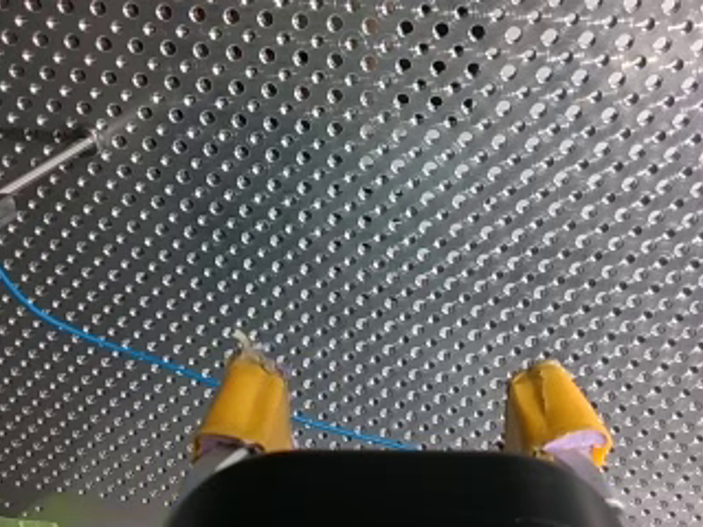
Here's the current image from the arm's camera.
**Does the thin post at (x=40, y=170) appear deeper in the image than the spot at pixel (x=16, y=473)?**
No.

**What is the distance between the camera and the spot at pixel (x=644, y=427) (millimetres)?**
456

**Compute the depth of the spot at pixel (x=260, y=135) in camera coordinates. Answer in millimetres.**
414

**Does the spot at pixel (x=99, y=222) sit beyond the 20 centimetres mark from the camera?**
Yes.

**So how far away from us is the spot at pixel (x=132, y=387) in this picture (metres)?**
0.523

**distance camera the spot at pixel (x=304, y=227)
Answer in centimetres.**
43.5

